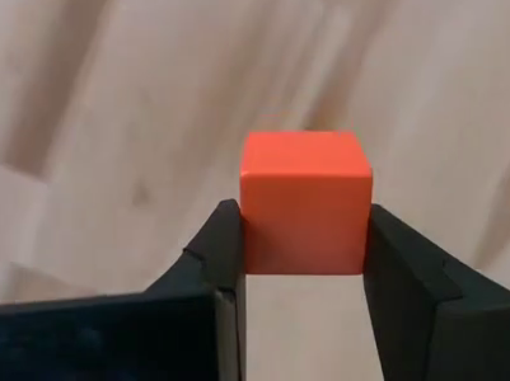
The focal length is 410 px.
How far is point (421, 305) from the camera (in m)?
0.070
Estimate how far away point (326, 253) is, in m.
0.094
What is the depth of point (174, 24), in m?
0.157
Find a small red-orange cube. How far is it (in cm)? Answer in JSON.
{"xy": [307, 175], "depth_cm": 8.9}
